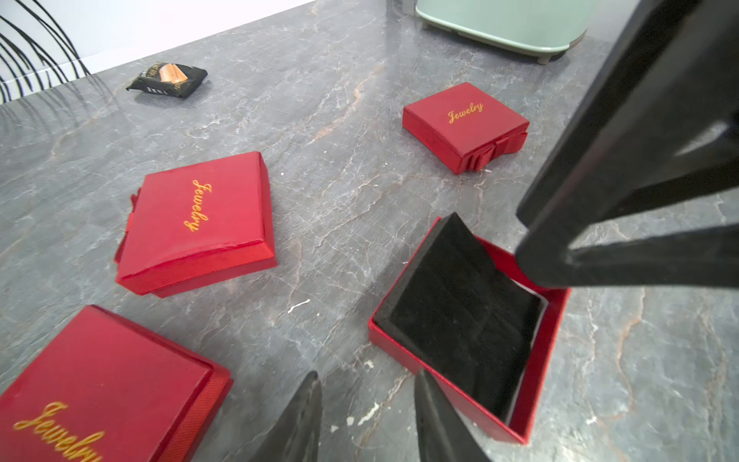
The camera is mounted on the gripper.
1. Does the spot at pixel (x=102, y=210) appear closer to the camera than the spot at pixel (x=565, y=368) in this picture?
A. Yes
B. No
B.
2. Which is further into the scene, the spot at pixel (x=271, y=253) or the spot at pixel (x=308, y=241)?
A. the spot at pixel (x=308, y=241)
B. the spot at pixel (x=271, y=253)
A.
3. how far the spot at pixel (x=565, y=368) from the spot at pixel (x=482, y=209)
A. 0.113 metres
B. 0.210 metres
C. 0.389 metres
A.
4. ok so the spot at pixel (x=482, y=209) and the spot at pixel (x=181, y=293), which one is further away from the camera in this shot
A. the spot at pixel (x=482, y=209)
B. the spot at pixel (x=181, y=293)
A.
